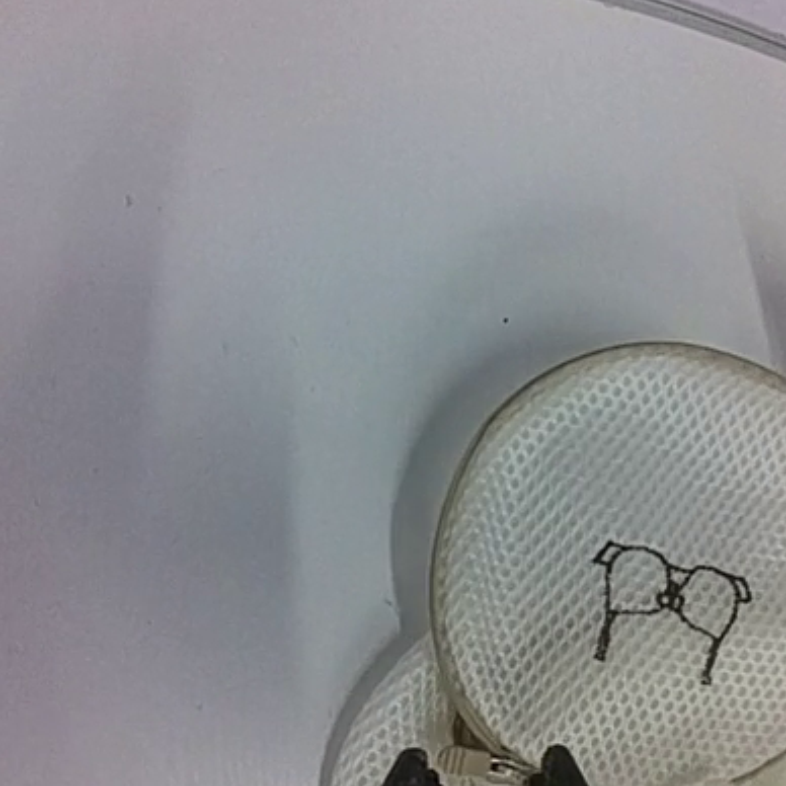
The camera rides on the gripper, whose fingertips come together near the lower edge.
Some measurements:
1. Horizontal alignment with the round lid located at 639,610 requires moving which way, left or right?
Right, no doubt.
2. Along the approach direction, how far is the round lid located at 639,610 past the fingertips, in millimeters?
Still 104 mm.
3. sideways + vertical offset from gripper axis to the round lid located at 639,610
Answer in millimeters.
It's 47 mm to the right and 57 mm down.
